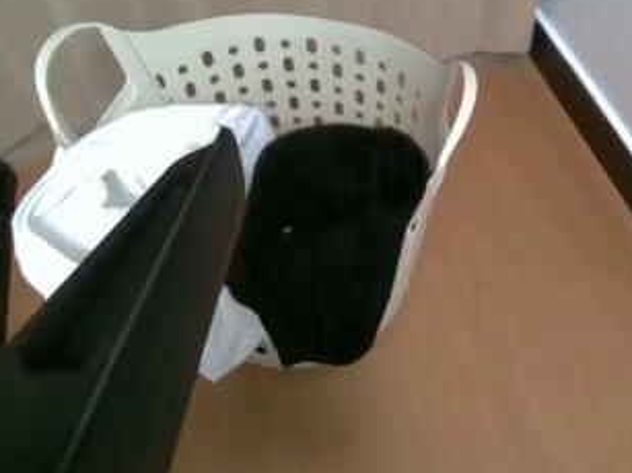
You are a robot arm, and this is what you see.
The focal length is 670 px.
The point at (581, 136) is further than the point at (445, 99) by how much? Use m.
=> 0.359
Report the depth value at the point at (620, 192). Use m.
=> 1.031
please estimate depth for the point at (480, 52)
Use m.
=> 1.241
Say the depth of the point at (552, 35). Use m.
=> 1.136
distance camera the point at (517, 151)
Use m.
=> 1.120
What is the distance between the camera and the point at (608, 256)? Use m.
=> 0.980
